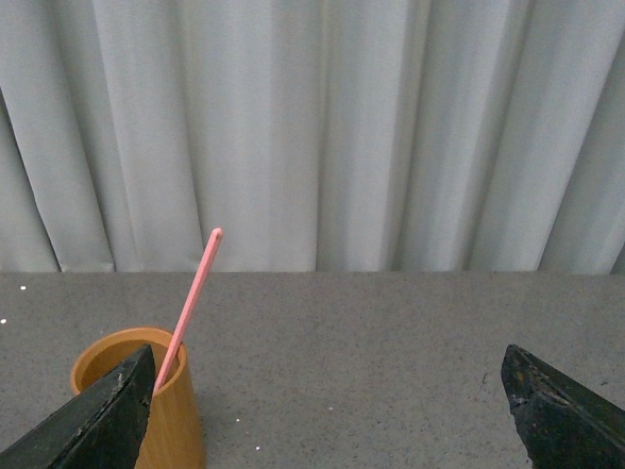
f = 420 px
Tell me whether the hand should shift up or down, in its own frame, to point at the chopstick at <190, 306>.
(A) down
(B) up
A
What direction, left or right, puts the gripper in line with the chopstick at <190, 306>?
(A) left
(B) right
A
